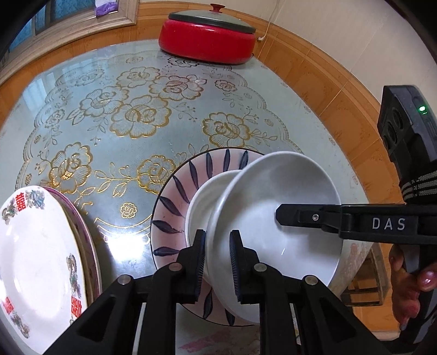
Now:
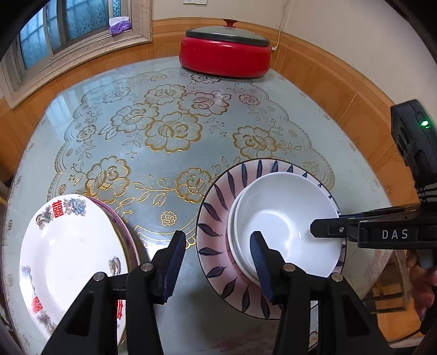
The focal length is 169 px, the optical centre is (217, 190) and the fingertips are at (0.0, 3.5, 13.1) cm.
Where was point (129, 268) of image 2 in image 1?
[85, 266]
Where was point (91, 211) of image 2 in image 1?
[49, 204]
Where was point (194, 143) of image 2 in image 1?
[160, 128]
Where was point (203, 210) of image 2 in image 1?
[159, 206]
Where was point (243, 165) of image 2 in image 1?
[208, 154]
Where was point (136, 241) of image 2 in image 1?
[96, 235]
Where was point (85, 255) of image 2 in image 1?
[48, 250]
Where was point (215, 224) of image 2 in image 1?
[174, 219]
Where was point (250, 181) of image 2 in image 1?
[216, 171]
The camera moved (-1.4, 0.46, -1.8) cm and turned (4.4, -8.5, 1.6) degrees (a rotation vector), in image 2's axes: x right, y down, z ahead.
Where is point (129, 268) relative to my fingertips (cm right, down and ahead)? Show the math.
In image 1: (85, 266)
Lens distortion: too large to triangulate
Estimated depth ≈ 12.5 cm
Right of the camera ≈ -7.9 cm
Down from the camera ≈ 7.0 cm
Offset = (right, down, depth) − fingertips = (-7.9, 7.0, 12.5) − (0.0, 3.5, 13.1) = (-7.9, 3.5, -0.6) cm
Between the fingers? no
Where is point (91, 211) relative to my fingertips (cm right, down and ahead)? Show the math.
In image 1: (49, 204)
Lens distortion: too large to triangulate
Estimated depth ≈ 14.3 cm
Right of the camera ≈ -13.5 cm
Down from the camera ≈ 2.3 cm
Offset = (right, down, depth) − fingertips = (-13.5, 2.3, 14.3) − (0.0, 3.5, 13.1) = (-13.5, -1.2, 1.2) cm
Between the fingers? no
